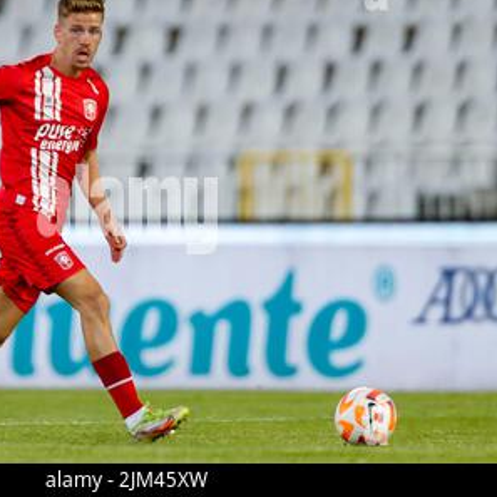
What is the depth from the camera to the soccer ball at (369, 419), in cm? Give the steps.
Edges: (334, 416), (397, 416)
True size across the line of sight ≈ 30.9 cm
Apparent size = 397 − 334 = 63 px
Focal length ≈ 1900 px
Distance = focal length × true size / apparent size = 1900 × 30.9 / 63 = 931.9 cm
